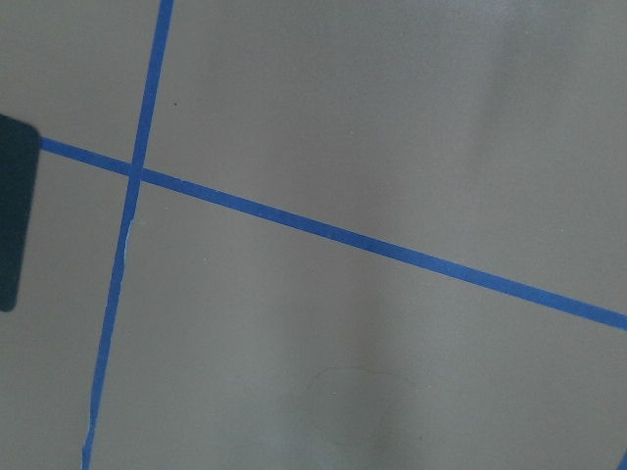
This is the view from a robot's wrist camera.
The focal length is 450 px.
Depth estimate for the point at <289, 285>, please. A rough figure will do. Say it as you would aloud.
Thirty-four centimetres.
what is distance of the point at <340, 268> to the camera
A rough figure will do. Say it as you would aloud.
Thirty-three centimetres.
Tell me the distance between the camera and the point at <110, 65>. A rough figure will do. Say it as you would aloud.
Thirty-three centimetres.
Which is closer: the point at <316, 127>, the point at <97, 278>?
The point at <316, 127>.
i need the depth for the point at <126, 118>
A rough figure will do. Say it as you would aloud.
Thirty-three centimetres.
From where this photo was taken, how far away is the point at <317, 106>? A rough figure will do. Say it as you would aloud.
Thirty-one centimetres.
